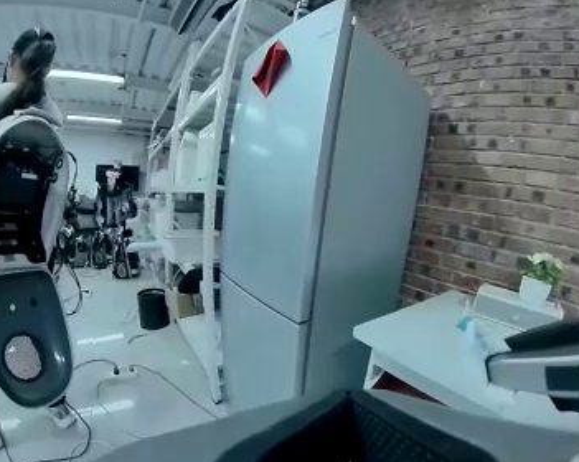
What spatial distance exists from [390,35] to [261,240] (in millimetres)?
1210

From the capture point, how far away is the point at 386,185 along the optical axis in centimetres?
73.2

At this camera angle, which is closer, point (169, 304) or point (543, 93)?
point (543, 93)

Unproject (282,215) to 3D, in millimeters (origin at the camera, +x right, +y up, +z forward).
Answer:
(-17, 40, 649)

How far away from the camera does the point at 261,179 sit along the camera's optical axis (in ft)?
2.409

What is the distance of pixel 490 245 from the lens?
0.682 m

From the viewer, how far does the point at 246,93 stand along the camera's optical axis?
845mm

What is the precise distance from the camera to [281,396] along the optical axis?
26.61 inches

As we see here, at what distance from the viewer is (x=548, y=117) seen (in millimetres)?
518

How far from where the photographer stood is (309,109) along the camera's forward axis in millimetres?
579

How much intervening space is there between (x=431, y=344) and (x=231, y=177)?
2.643 feet

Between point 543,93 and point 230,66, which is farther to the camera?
point 230,66

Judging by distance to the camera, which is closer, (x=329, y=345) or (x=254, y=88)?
(x=329, y=345)

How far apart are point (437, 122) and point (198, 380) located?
5.548 feet

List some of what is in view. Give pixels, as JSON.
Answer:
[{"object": "person", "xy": [12, 98]}]

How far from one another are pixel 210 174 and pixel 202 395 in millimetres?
1042

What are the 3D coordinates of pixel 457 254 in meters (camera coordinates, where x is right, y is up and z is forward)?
(0.616, -0.078, 0.779)

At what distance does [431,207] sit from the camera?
2.872 ft
